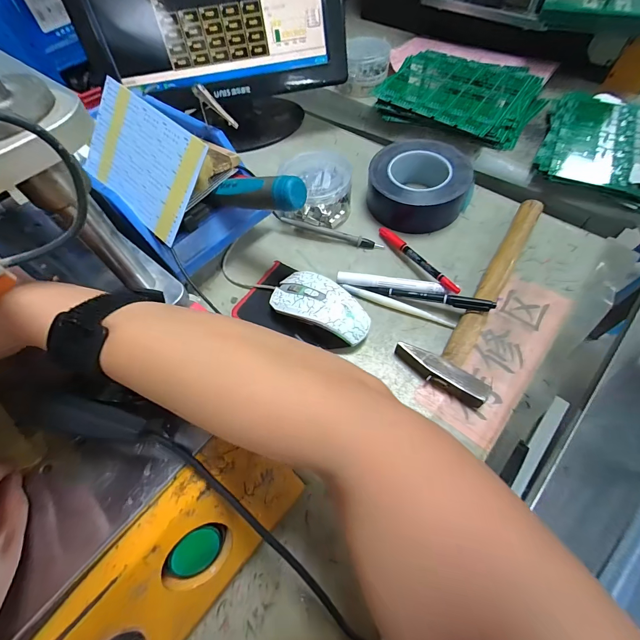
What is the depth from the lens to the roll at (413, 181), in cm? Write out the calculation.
Opposite edges: (367, 185), (473, 185)
Real size across the line of sight ≈ 14.8 cm
Size in pixels = 473 - 367 = 106 px
Focal length ≈ 330 px
Distance from the camera = focal length · real size / size in pixels = 330 · 14.8 / 106 = 46.1 cm
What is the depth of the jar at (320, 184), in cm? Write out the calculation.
Opposite edges: (320, 150), (320, 226)
Real size across the line of sight ≈ 10.7 cm
Size in pixels = 226 - 150 = 76 px
Distance from the camera = focal length · real size / size in pixels = 330 · 10.7 / 76 = 46.5 cm
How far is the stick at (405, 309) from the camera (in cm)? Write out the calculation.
Opposite edges: (342, 287), (455, 326)
Real size across the line of sight ≈ 13.8 cm
Size in pixels = √((455 - 342)² + (326 - 287)²) = 120 px
Distance from the camera = focal length · real size / size in pixels = 330 · 13.8 / 120 = 38.0 cm
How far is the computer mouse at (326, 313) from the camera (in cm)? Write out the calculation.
Opposite edges: (275, 287), (369, 331)
Real size across the line of sight ≈ 11.6 cm
Size in pixels = √((369 - 275)² + (331 - 287)²) = 104 px
Distance from the camera = focal length · real size / size in pixels = 330 · 11.6 / 104 = 36.8 cm
